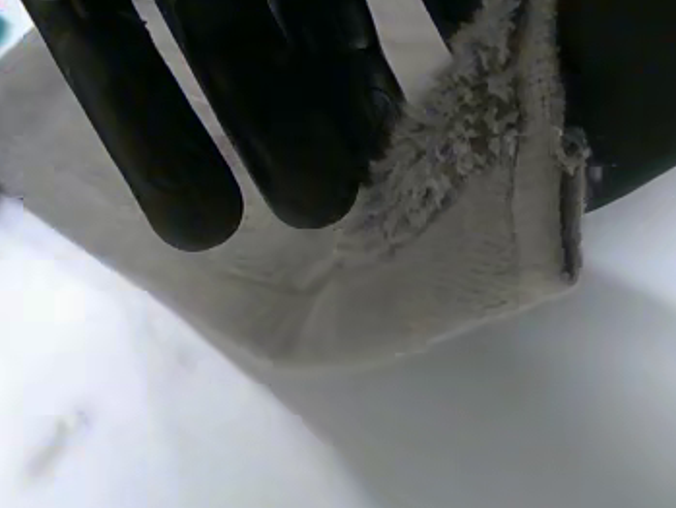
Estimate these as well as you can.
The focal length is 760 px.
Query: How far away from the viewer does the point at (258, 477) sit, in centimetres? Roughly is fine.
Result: 22
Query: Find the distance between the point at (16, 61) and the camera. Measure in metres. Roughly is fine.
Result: 0.38
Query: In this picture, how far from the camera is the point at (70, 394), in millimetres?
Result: 268
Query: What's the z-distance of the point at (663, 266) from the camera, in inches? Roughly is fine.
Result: 8
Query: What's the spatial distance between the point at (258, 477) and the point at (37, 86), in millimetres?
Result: 234
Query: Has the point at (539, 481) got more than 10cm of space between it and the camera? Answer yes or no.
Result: Yes.
